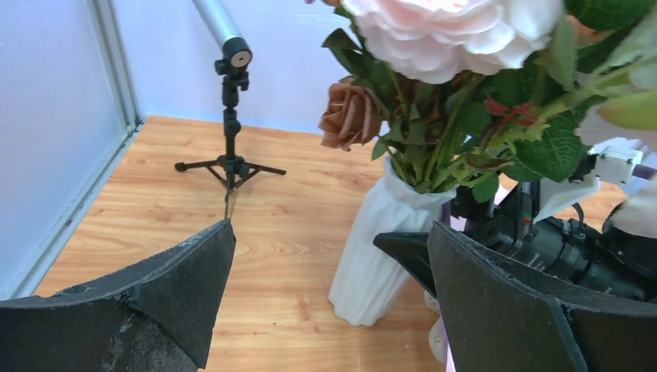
> How far in front of the tool tip does the leaf @ (484, 190) sit along the tool axis, ignoring sideways offset?
A: 4 centimetres
B: 6 centimetres
C: 10 centimetres
C: 10 centimetres
> Does the TCP fall short of the small black tripod after 11 centimetres along its heading?
A: No
B: Yes
B: Yes
> Which side would I find the flower @ (352, 119) on relative to my fingers, left or right?
A: left
B: right
B: right
> how far sideways is the leaf @ (484, 190) from the tool tip
A: left: 13 centimetres
B: right: 13 centimetres
B: right: 13 centimetres
> Left or right: which way must the jaws travel to line up with the small black tripod?
A: right
B: left
B: left
> distance camera the flower @ (352, 119)
A: 12 centimetres
B: 21 centimetres
C: 7 centimetres
B: 21 centimetres
